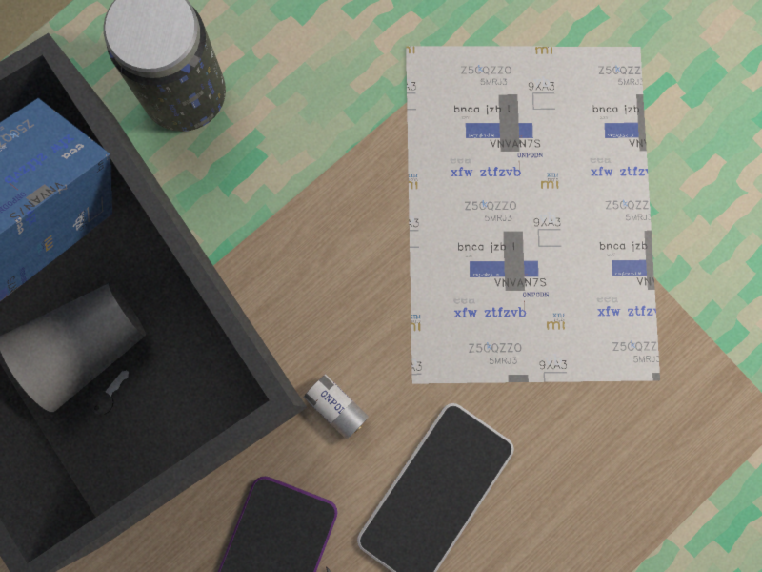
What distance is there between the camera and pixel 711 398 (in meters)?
0.740

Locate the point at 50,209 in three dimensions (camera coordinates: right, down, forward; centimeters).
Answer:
(-21.1, -4.9, 56.0)

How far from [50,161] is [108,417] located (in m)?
0.242

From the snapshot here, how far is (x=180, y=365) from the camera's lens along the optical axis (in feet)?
2.381

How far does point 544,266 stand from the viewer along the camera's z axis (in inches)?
29.59

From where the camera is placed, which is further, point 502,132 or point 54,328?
point 502,132

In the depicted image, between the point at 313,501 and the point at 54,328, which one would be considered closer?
the point at 54,328

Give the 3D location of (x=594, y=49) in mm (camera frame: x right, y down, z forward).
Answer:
(191, -211, 782)

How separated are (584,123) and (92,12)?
444 millimetres

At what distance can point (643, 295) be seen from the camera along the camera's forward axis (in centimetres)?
75.1

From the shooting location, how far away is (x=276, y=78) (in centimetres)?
77.0

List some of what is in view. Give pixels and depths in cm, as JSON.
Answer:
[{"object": "jar", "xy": [166, 61], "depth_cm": 63.1}]

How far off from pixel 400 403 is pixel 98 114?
0.329 meters

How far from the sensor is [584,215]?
0.759 m

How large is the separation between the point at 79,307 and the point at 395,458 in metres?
0.279

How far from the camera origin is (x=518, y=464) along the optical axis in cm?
72.7

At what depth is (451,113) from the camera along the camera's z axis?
0.769 meters

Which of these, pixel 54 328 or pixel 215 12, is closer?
pixel 54 328
